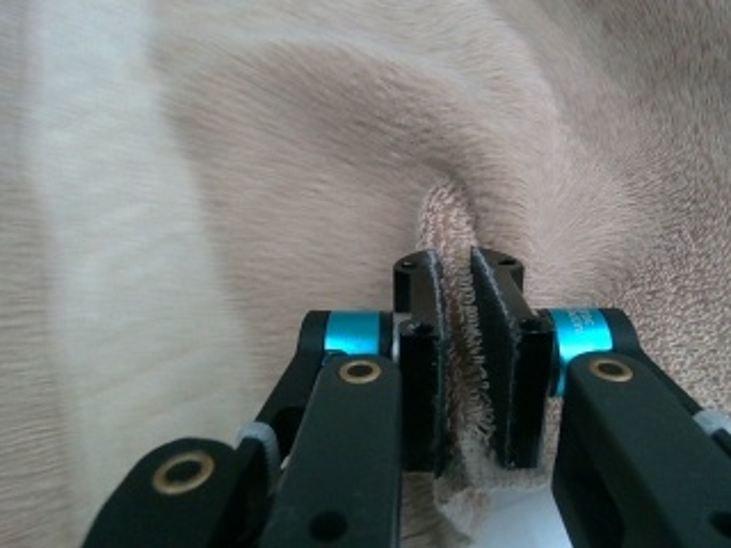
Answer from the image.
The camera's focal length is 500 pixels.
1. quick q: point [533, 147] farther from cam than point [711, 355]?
yes
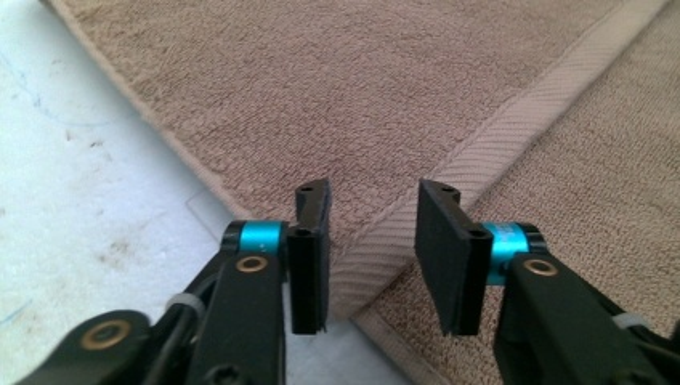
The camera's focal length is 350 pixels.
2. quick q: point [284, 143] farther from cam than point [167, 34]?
no
